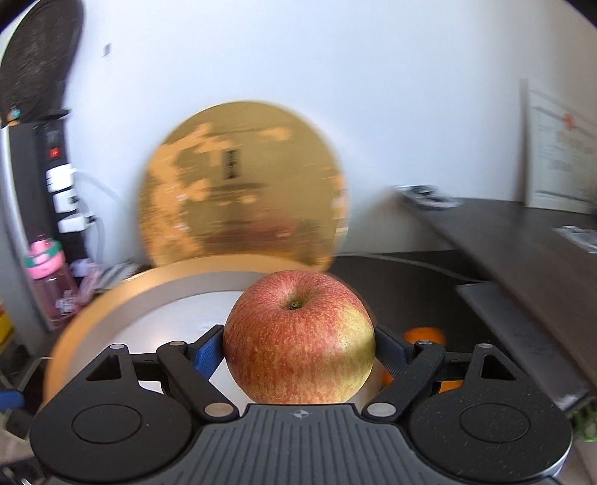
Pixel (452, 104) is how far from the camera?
44.6 cm.
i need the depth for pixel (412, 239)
57.9 cm.
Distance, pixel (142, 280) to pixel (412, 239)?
53.3 cm.
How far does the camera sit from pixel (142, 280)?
37.3 cm.
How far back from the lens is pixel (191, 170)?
42.5 cm.
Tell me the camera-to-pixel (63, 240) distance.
43.2 cm.
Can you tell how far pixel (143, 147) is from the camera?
46.8 cm.
